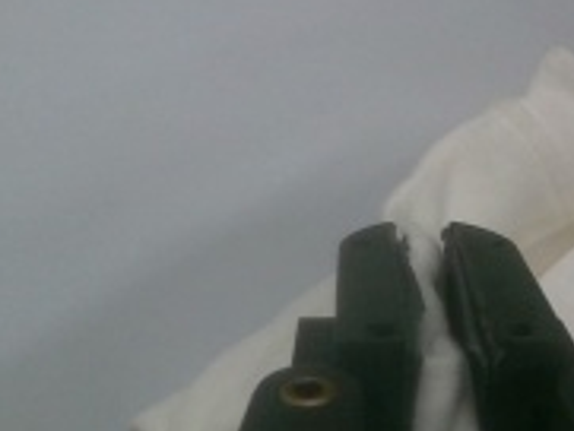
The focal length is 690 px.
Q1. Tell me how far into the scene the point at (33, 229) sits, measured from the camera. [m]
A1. 0.217 m

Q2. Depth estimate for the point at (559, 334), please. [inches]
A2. 3.1 in

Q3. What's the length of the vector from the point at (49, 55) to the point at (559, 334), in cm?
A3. 24.0 cm

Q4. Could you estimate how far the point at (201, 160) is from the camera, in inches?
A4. 9.7 in

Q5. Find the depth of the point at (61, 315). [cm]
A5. 19.9 cm

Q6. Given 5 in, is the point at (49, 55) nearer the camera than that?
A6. no

